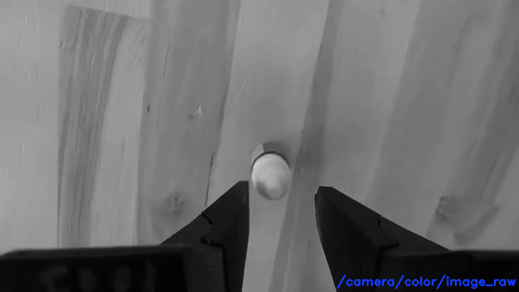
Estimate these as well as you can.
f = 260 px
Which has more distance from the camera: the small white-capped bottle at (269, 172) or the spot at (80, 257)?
the small white-capped bottle at (269, 172)
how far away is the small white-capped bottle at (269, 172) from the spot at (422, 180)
approx. 9.7 cm
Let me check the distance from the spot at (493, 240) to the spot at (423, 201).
approx. 5.6 cm
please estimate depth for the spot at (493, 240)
approx. 16.3 cm
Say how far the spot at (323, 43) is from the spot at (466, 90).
approx. 8.3 cm
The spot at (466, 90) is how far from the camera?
approx. 14.1 cm
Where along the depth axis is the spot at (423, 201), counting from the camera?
approx. 15.5 cm
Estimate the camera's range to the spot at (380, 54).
approx. 13.6 cm
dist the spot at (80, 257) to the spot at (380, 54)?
approx. 14.7 cm
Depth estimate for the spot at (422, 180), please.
approx. 15.2 cm
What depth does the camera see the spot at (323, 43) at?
approx. 13.4 cm
